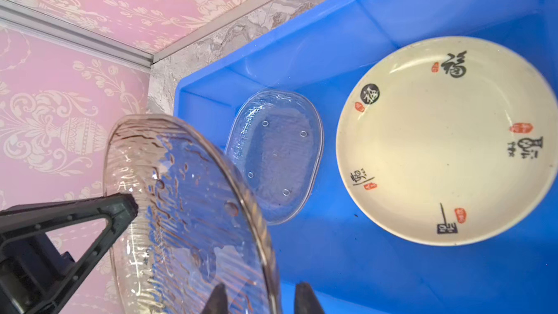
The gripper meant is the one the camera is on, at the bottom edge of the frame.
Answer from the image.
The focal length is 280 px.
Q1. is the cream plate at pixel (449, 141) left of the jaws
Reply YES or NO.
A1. NO

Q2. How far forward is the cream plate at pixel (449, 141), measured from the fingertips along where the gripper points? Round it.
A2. 0.13 m

